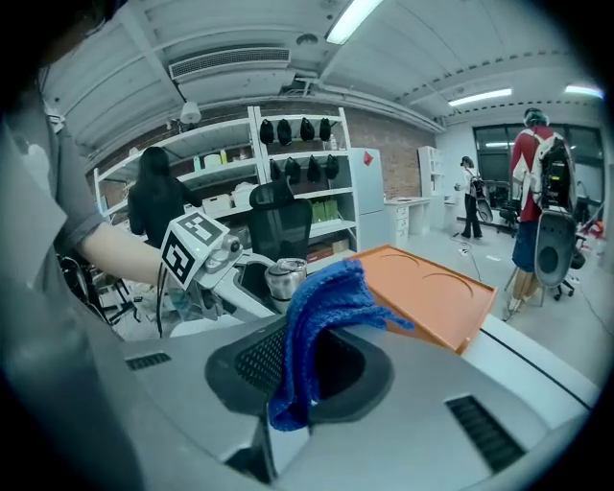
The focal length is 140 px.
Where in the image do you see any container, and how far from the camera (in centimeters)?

(285, 279), 17 cm

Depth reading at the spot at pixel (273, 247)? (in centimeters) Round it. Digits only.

90

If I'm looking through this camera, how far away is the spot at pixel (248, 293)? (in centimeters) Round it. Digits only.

17

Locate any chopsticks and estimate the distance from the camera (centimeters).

no chopsticks visible

